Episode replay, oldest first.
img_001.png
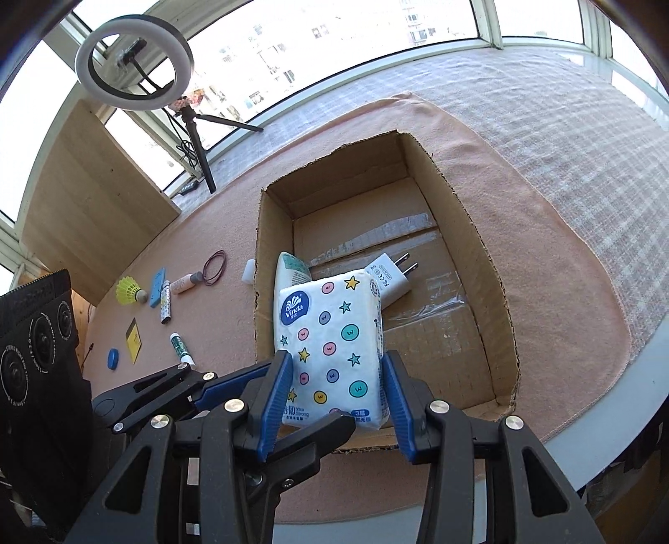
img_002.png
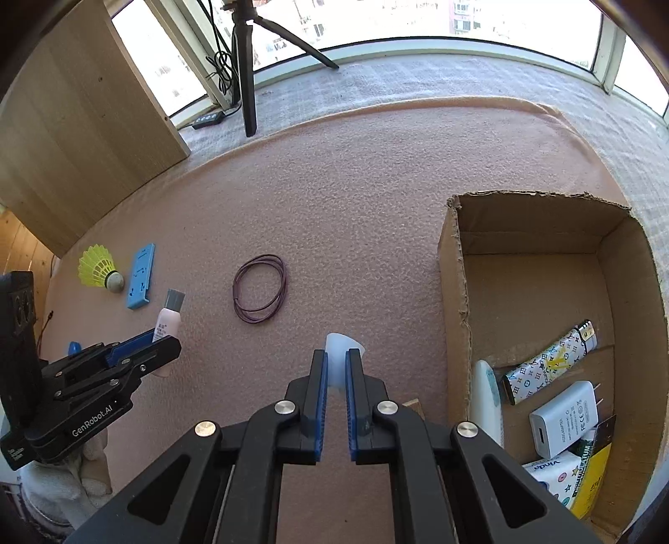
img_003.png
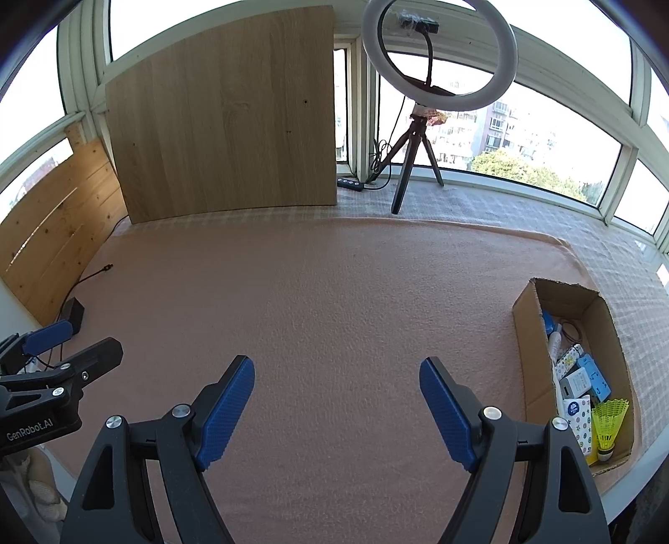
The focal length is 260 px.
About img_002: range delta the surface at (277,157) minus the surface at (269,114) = -43 millimetres
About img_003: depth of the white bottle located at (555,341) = 241 millimetres
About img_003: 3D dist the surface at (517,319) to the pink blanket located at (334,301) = 254 millimetres
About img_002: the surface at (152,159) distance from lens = 281 millimetres
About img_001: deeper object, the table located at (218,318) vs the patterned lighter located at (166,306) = the patterned lighter
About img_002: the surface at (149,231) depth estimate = 263 millimetres
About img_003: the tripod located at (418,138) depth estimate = 402 millimetres
